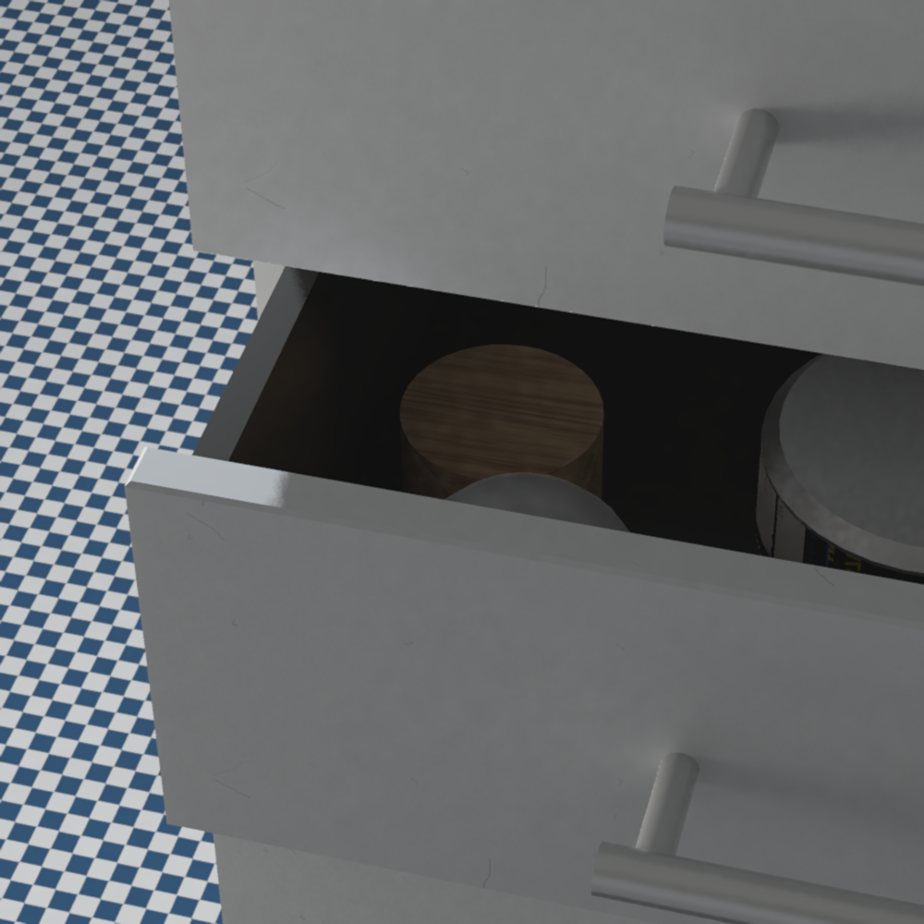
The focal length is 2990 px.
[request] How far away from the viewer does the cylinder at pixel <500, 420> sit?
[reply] It's about 71.5 centimeters away.
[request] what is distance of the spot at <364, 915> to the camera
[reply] 70.5 centimeters.
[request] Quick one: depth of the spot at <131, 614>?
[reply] It's about 251.7 centimeters away.
